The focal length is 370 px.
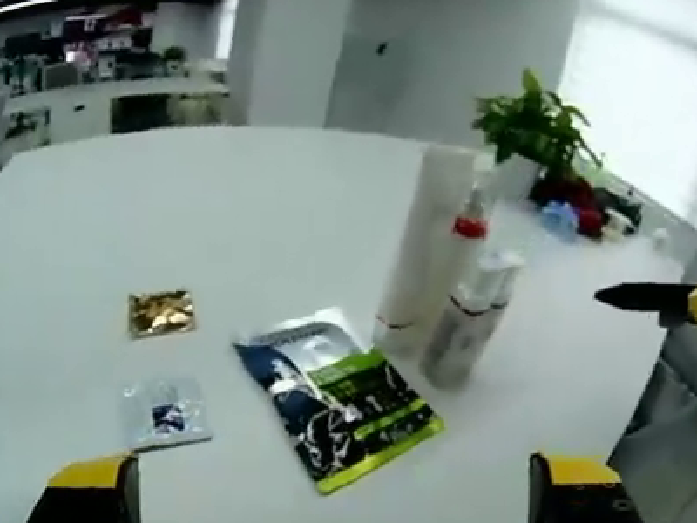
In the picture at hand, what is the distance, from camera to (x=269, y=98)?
260.3cm

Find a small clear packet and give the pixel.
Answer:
[164, 412]

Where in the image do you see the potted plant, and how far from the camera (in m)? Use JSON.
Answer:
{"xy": [534, 133], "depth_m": 0.886}

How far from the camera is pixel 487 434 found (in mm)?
270

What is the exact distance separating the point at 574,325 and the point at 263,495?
47.4 cm

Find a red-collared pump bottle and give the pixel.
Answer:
[464,267]

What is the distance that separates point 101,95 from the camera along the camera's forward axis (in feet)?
5.697

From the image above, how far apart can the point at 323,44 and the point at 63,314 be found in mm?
2909

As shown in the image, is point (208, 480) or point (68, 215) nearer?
point (208, 480)

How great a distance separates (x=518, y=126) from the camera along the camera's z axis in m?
0.955

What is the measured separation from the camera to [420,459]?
0.789 feet

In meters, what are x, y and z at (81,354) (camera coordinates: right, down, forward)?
(-0.224, 0.073, 0.243)

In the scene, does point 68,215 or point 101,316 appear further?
point 68,215

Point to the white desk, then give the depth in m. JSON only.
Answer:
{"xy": [255, 222], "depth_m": 0.508}

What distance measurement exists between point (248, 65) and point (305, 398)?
2795 millimetres

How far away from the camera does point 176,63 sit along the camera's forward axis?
4.351 meters

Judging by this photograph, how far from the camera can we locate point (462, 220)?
30.2 cm

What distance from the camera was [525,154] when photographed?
2.984 feet

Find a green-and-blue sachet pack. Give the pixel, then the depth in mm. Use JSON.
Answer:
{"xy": [338, 398], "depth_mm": 272}

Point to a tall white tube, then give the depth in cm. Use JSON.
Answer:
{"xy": [426, 248], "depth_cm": 28.2}

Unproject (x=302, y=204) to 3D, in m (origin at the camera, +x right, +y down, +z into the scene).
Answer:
(-0.074, -0.093, 0.594)

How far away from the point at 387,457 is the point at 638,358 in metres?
0.467

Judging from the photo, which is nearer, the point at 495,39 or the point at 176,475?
the point at 176,475
